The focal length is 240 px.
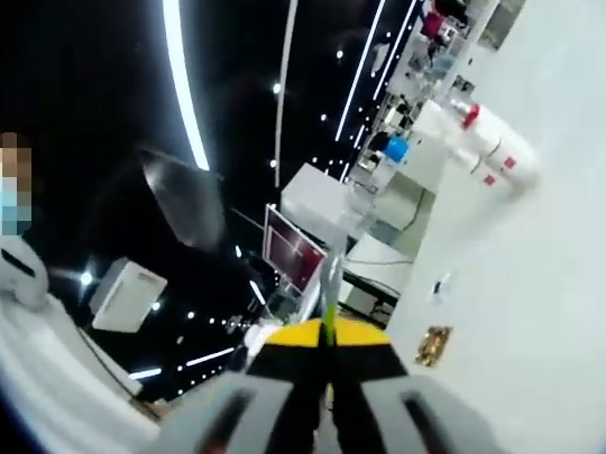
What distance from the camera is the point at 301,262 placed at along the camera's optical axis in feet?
2.437

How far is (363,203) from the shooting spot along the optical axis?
3976 mm

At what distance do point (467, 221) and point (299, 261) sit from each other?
515 millimetres

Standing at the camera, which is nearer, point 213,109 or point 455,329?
point 455,329

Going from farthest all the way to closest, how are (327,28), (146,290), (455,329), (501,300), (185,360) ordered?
1. (185,360)
2. (327,28)
3. (146,290)
4. (455,329)
5. (501,300)

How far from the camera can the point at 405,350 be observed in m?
0.329

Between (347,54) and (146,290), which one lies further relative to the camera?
(347,54)

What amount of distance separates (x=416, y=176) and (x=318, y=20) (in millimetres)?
2794

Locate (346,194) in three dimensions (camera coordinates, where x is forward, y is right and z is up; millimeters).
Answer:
(4795, 896, 677)

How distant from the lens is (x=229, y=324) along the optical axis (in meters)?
5.060

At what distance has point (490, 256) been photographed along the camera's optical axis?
9.56 inches

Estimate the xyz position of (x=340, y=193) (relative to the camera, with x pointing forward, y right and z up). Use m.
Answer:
(4.823, 0.782, 0.703)

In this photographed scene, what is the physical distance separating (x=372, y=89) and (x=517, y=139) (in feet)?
19.850

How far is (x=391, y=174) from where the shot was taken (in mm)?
3178

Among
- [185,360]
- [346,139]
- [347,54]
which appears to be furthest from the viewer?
[346,139]

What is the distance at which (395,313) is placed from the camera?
0.470 meters

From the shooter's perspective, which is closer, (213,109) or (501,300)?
(501,300)

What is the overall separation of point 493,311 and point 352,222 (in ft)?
14.122

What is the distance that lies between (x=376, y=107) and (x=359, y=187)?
9.168ft

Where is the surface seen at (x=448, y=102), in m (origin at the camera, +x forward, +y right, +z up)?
(0.243, 0.196, 0.171)

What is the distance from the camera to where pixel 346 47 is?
3.461 m

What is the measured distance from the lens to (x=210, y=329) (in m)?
4.785

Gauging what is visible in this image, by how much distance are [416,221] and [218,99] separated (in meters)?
3.250
